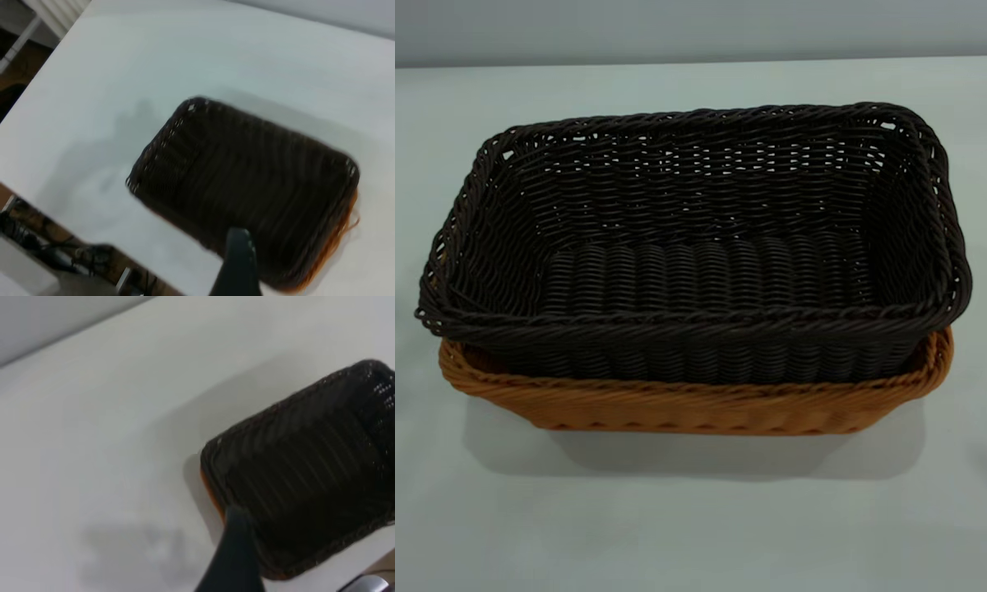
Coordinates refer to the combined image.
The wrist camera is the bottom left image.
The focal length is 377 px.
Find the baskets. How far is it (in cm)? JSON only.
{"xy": [302, 480], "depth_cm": 57.0}
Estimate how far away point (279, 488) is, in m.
0.563
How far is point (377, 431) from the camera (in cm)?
59.3
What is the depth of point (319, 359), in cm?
68.6
